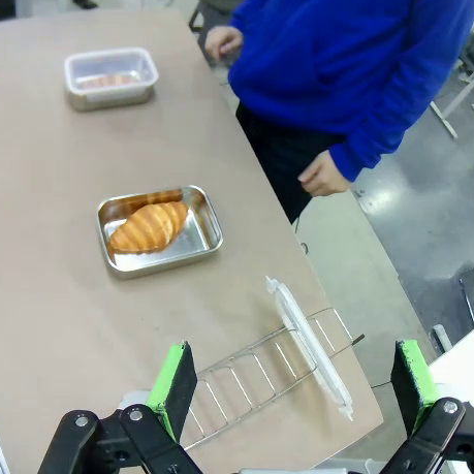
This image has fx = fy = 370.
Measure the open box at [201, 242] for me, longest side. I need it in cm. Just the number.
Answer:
19.5
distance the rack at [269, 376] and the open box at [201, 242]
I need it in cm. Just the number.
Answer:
25.1
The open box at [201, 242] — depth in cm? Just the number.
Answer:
63.6
